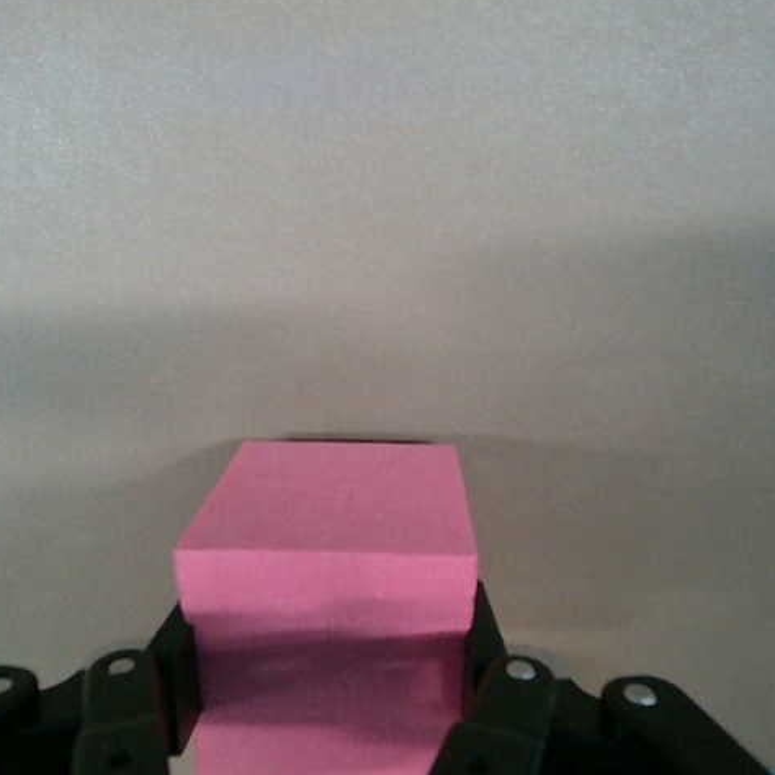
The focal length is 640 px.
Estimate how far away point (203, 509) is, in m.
0.140
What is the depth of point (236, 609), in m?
0.126
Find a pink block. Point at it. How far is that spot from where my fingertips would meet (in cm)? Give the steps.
Where the fingertips would meet: at (338, 629), depth: about 16.4 cm
Pink block: at (327, 558), depth: about 12.3 cm
Ahead = object depth - fingertip depth = 12.3 - 16.4 = -4.1 cm
Right of the fingertips: about 0.1 cm
Down from the fingertips: about -2.9 cm
Total distance = sqrt(ahead^2 + right^2 + down^2) = sqrt((-4.1)^2 + 0.1^2 + (-2.9)^2) = 5.0 cm
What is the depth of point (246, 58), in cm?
15.9
